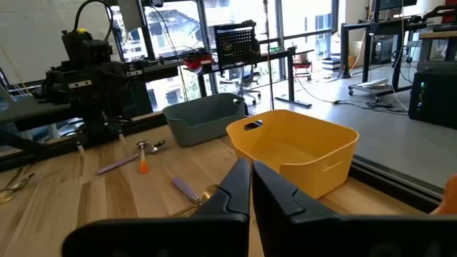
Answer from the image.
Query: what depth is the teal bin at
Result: 687 mm
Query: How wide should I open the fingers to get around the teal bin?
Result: 191 mm
